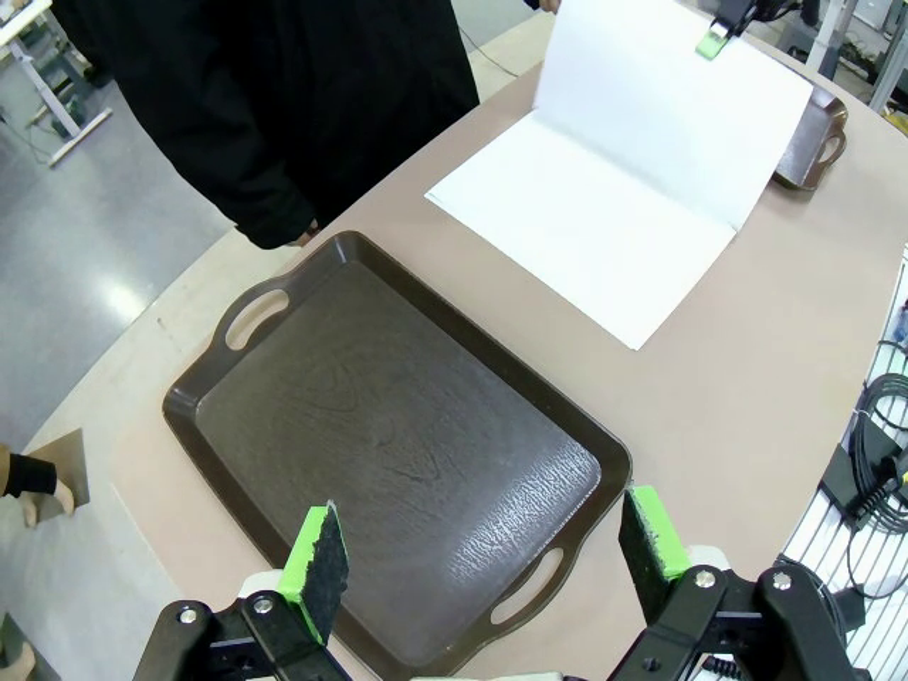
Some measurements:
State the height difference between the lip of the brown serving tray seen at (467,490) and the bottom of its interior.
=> 0.019 m
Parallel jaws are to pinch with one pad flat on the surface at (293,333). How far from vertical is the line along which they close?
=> 1°
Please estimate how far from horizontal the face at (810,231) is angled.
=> 0°
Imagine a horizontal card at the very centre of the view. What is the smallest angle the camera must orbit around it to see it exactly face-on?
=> 25°
